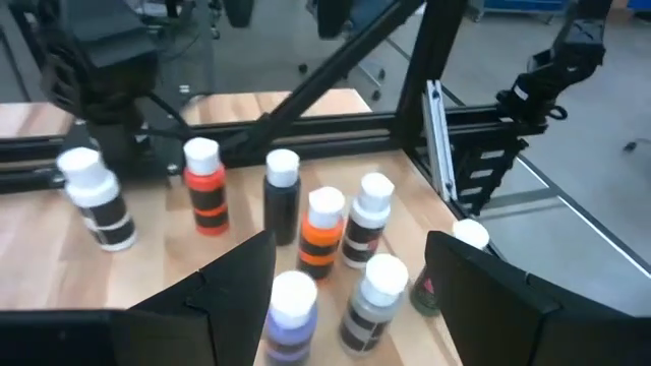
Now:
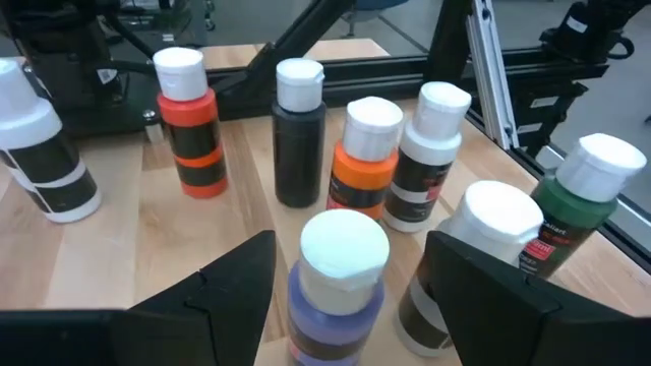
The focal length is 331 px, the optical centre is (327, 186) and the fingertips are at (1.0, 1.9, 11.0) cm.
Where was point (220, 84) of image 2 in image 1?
[226, 143]
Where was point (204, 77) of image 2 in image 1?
[218, 158]
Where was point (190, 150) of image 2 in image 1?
[204, 205]
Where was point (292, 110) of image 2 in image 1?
[276, 185]
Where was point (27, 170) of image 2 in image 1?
[95, 219]
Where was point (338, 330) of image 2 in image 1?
[289, 337]
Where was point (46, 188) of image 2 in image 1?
[105, 230]
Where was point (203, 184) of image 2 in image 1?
[212, 226]
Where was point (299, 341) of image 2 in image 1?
[270, 342]
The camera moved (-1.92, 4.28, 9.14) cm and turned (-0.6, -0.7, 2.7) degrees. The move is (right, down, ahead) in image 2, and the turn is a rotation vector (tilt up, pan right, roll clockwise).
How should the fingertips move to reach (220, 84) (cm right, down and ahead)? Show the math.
Same point in image 1: (226, 143)
Lens distortion: small
Without the rotation = (226, 143) rotated by (0.6, 0.7, -2.7) degrees = (228, 144)
Parallax in y = 144 - 84 = 60 px
Pixels from centre = 144 - 186 = -42 px
Depth = (focal length * move down - pixels from centre * move ahead) / parallax = (331 * 4.28 - (-42) * 9.14) / 60 = (1416.68 - (-383.88)) / 60 = 1800.56 / 60 = 30.0 cm
Right of the camera = (x - centre x) * depth / focal length = (220 - 327) * 30.0 / 331 = -9.7 cm
Down from the camera = (y - centre y) * depth / focal length = (84 - 186) * 30.0 / 331 = -9.2 cm
From the fingertips = (right, down, depth) - fingertips = (-9.7, -9.2, 30.0) - (1.0, 1.9, 11.0) = (-10.7, -11.1, 19.0) cm
Between the fingers? no
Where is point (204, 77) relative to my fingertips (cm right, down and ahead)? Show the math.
Same point in image 1: (218, 158)
Lens distortion: small
Without the rotation = (218, 158) rotated by (0.6, 0.7, -2.7) degrees = (221, 160)
Parallax in y = 160 - 77 = 83 px
Pixels from centre = 160 - 186 = -26 px
Depth = (focal length * move down - pixels from centre * move ahead) / parallax = (331 * 4.28 - (-26) * 9.14) / 83 = (1416.68 - (-237.64)) / 83 = 1654.32 / 83 = 19.9 cm
Right of the camera = (x - centre x) * depth / focal length = (204 - 327) * 19.9 / 331 = -7.4 cm
Down from the camera = (y - centre y) * depth / focal length = (77 - 186) * 19.9 / 331 = -6.6 cm
From the fingertips = (right, down, depth) - fingertips = (-7.4, -6.6, 19.9) - (1.0, 1.9, 11.0) = (-8.4, -8.5, 8.9) cm
Between the fingers? no
